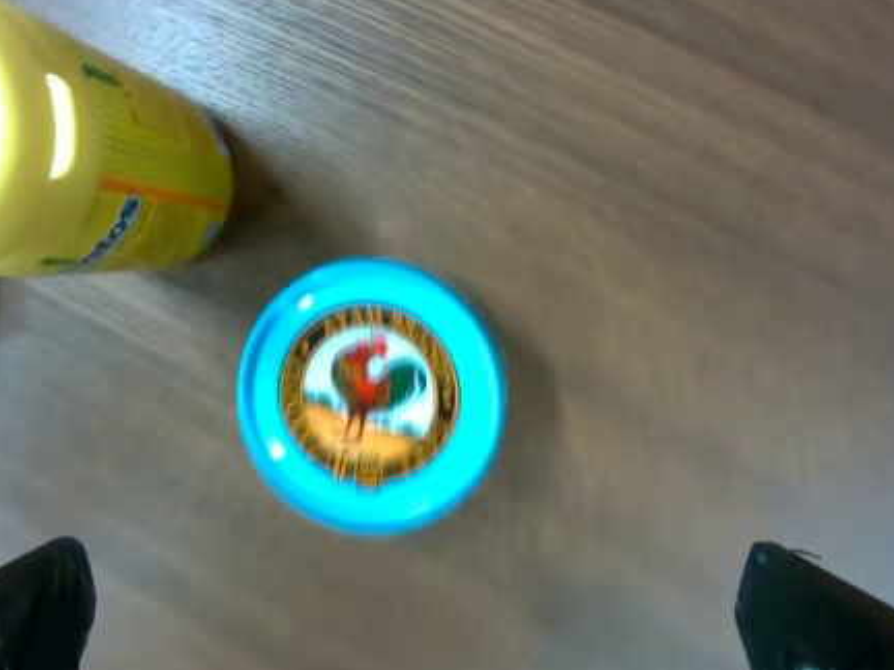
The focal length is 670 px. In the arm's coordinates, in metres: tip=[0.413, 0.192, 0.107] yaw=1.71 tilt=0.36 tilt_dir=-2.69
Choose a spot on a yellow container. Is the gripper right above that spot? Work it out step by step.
Yellow container: pixel (11, 160)
Spot straight below the gripper: (452, 434)
Error right in the picture ≈ -0.078 m
Error up in the picture ≈ 0.062 m
Picture right, in the arm's axes = (cos(yaw), sin(yaw)) = (cos(1.71), sin(1.71)) = (-0.139, 0.990)
Picture up, in the arm's axes = (-sin(yaw), cos(yaw)) = (-0.990, -0.139)
Move = error right × picture right + error up × picture up = -0.078 × (-0.139, 0.990) + 0.062 × (-0.990, -0.139) = (-0.051, -0.086) m
New position = tip + move = (0.413, 0.192) + (-0.051, -0.086) = (0.362, 0.106) m
Length of the move = √((-0.051)² + (-0.086)²) = 0.100 m
Lined up (within 0.02 m)? 0.100 ≥ 0.02, so no
